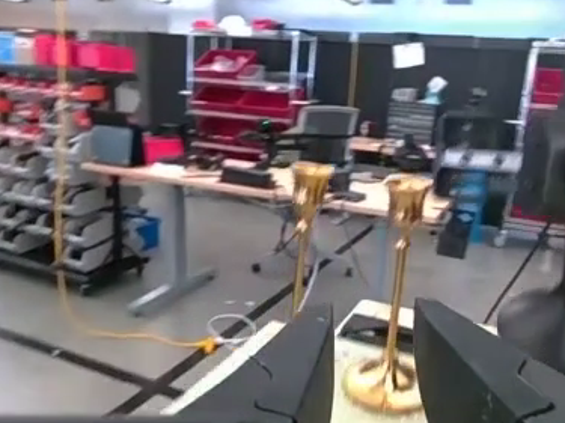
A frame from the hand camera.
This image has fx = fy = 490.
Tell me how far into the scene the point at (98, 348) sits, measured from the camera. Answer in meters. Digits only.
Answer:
2.30
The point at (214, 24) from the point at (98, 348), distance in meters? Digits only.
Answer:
3.93
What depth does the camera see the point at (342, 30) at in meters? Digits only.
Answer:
5.24
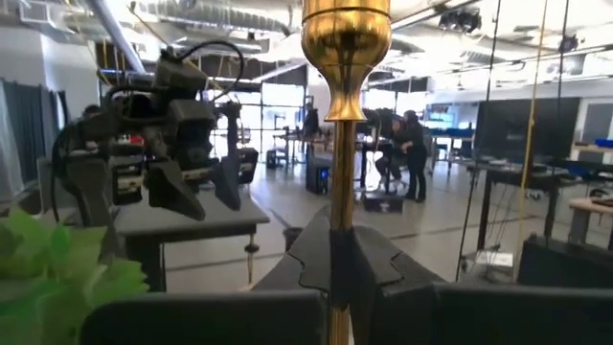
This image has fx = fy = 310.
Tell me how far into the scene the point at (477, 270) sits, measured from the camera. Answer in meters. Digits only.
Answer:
2.62
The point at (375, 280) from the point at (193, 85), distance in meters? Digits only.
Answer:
0.40
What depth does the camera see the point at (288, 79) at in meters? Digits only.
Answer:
5.51
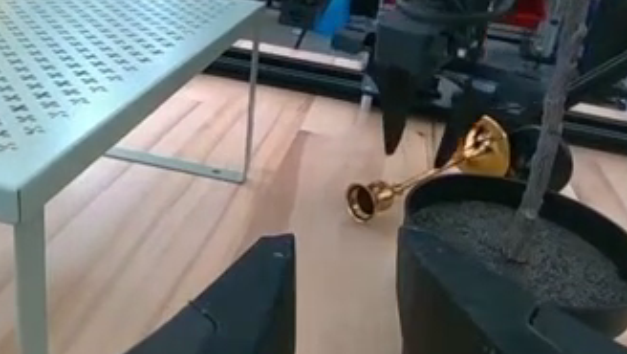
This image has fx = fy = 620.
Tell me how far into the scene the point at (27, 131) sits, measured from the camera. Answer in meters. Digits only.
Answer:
0.20
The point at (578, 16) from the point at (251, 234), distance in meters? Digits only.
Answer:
0.27
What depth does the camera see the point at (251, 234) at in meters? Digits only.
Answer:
0.45
